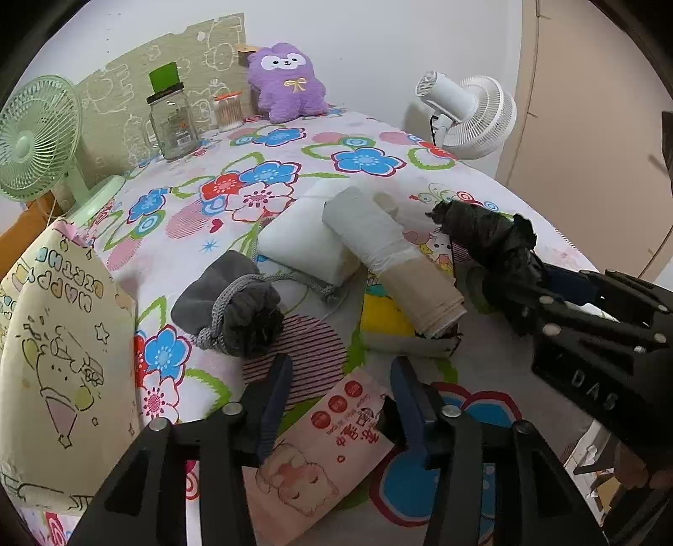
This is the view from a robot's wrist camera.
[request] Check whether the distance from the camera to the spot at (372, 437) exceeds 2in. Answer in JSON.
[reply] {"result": true}
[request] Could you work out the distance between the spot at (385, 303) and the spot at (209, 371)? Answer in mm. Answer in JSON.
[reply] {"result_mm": 103}
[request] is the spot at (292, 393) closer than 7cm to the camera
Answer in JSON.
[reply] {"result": false}
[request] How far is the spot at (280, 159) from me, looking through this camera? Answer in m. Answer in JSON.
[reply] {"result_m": 0.282}
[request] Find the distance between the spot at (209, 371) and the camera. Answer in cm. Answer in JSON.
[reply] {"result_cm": 12.8}
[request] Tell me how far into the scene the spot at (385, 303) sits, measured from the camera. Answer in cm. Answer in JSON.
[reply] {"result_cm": 12.1}
